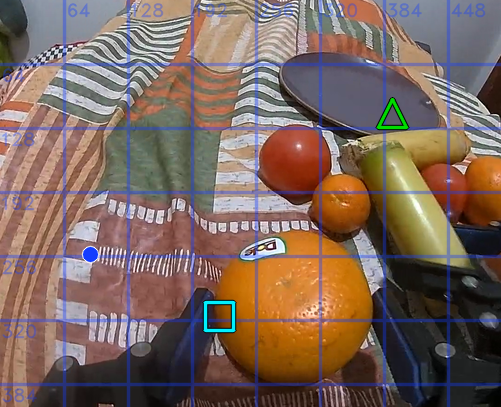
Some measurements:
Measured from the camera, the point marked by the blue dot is one hundred forty-eight millimetres away.
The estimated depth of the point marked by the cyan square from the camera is one hundred six millimetres.
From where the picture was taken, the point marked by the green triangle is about two hundred eighty-four millimetres away.
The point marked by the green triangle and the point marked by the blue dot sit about three hundred sixteen millimetres from each other.
